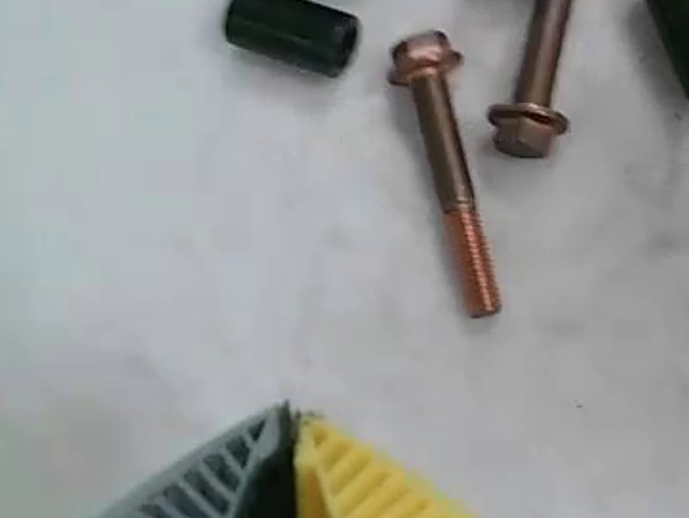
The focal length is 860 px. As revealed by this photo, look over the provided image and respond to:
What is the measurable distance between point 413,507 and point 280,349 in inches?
5.15

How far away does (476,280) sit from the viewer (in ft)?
0.678

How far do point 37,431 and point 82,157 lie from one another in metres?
0.080

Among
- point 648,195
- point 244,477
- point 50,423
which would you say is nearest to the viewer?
point 244,477

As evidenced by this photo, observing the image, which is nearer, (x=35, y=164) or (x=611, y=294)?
(x=611, y=294)

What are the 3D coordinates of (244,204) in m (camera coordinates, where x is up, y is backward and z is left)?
(0.015, -0.237, 0.028)

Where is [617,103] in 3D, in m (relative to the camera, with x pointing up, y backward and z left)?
(0.038, -0.212, -0.068)

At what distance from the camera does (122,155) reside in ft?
0.807

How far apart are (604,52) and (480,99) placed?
0.106 feet

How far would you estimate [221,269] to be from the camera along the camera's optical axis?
0.239 metres

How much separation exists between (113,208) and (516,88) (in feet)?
0.388

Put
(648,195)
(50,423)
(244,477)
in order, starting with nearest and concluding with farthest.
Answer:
(244,477), (648,195), (50,423)

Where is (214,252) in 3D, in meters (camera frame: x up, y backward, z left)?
(0.002, -0.239, 0.036)

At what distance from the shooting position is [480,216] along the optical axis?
0.725ft

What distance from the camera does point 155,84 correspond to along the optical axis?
244 millimetres

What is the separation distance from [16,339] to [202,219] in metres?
0.068

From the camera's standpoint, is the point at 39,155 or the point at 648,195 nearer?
the point at 648,195

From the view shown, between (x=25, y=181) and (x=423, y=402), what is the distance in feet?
0.435

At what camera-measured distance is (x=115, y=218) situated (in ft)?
0.808

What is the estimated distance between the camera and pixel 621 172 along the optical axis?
0.694 ft

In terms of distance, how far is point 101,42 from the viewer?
0.813ft

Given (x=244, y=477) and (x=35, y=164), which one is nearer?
(x=244, y=477)

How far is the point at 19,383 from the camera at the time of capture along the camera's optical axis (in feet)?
0.830
